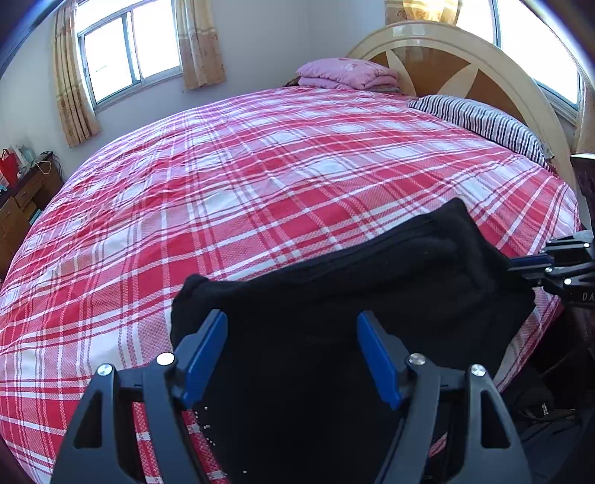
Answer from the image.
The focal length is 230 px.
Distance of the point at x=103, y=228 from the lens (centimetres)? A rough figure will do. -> Around 27 centimetres.
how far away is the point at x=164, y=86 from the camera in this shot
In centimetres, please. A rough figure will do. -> Around 142 centimetres.
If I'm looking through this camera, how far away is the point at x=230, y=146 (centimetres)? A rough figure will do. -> About 43 centimetres.
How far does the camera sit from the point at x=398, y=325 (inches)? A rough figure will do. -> About 5 inches from the camera.
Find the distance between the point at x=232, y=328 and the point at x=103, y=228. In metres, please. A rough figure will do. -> roughly 0.31 metres
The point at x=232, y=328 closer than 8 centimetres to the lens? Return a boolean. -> false
